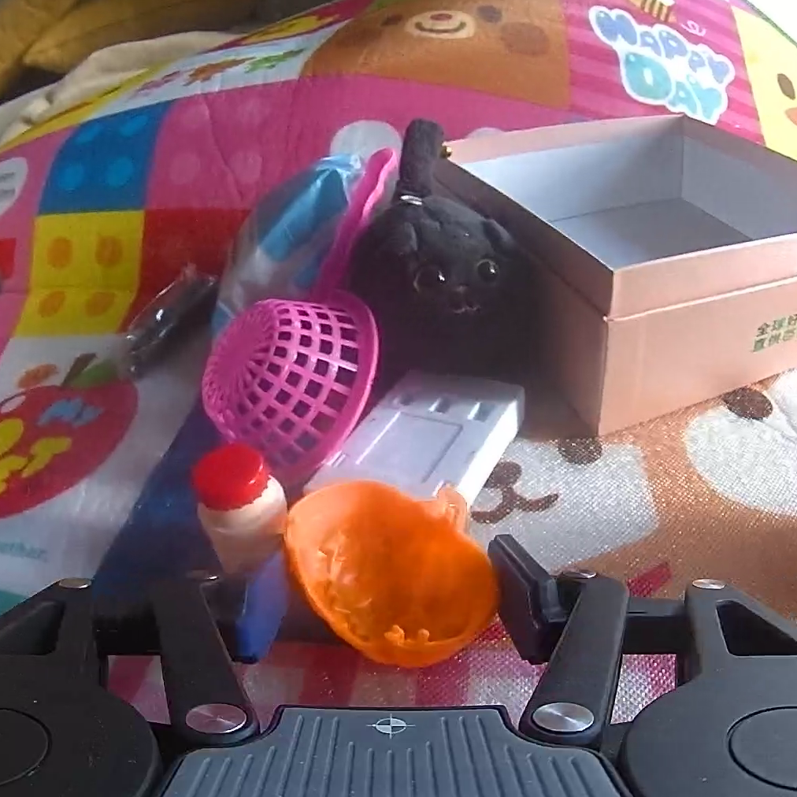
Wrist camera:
> So how far is the red cap at 227,476 from the pink box at 703,263? No need to be exact. Say it as you would aloud.
Seven inches
> Depth estimate for the red cap at 227,476, please. No need to be exact. Say it as you would aloud.
Six inches
> In this image, is the red cap at 227,476 narrower than 0.36 inches? Return a boolean.
False
> Estimate the distance from the camera to the pink basket at 288,377. No need to be exact. Say it as you would aloud.
Eight inches
